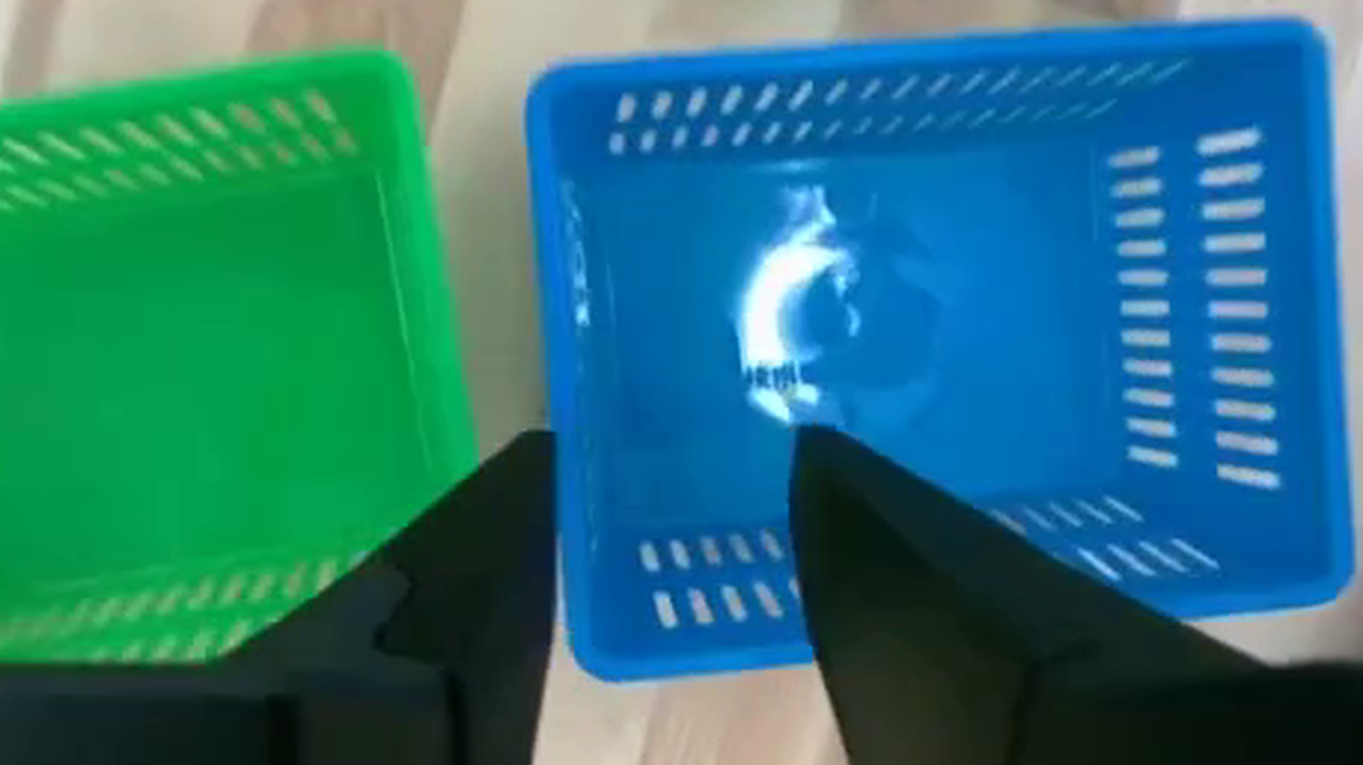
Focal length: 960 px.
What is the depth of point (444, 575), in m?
0.069
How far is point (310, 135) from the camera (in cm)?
20.2
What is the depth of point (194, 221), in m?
0.232
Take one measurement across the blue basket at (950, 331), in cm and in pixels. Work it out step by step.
True span ~ 16.0 cm
Opposite edges: (548, 375), (1340, 317)
Span in pixels = sqrt((1340 - 548)**2 + (375 - 317)**2) = 794 px
